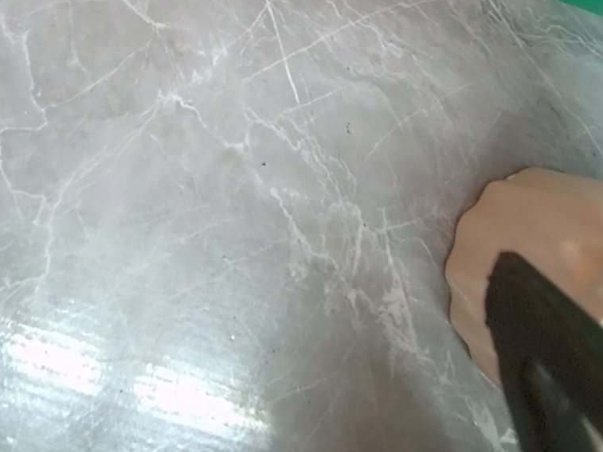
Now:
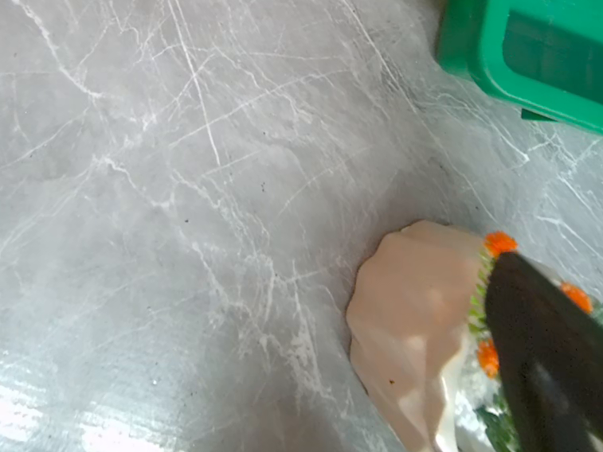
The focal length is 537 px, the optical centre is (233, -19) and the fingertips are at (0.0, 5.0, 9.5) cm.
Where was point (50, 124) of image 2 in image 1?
[111, 57]
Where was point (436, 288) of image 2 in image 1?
[571, 239]
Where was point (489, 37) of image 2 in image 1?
out of view
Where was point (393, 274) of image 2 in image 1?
[504, 225]
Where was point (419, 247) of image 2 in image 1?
[535, 196]
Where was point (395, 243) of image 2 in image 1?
[502, 192]
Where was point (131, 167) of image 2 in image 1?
[201, 104]
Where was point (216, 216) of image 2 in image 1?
[296, 159]
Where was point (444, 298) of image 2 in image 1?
[582, 251]
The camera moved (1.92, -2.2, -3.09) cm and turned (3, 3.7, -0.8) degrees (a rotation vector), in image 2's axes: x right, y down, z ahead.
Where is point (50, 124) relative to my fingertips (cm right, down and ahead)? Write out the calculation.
In image 1: (111, 57)
Lens distortion: small, but non-square pixels can throw off triangulation
Depth by eye ≈ 25.3 cm
Right of the camera ≈ -8.6 cm
Down from the camera ≈ 6.3 cm
From the fingertips = (right, down, depth) − fingertips = (-8.6, 6.3, 25.3) − (0.0, 5.0, 9.5) = (-8.6, 1.3, 15.8) cm
Between the fingers? no
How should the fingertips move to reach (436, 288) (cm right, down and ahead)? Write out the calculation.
In image 1: (571, 239)
Lens distortion: small
With the camera's turn undone = (571, 239) rotated by (-3, -3.7, 0.8) degrees = (529, 268)
Parallax in x = 529 − 436 = 93 px
Pixels from centre = 529 − 233 = 296 px
Depth = (focal length × move right − pixels from centre × move ahead) / parallax = (537 × 1.92 − 296 × (-3.09)) / 93 = (1031.04 − (-914.64)) / 93 = 1945.68 / 93 = 20.9 cm
Right of the camera ≈ 8.0 cm
Down from the camera ≈ 11.2 cm
From the fingertips = (right, down, depth) − fingertips = (8.0, 11.2, 20.9) − (0.0, 5.0, 9.5) = (8.0, 6.2, 11.4) cm
Between the fingers? no
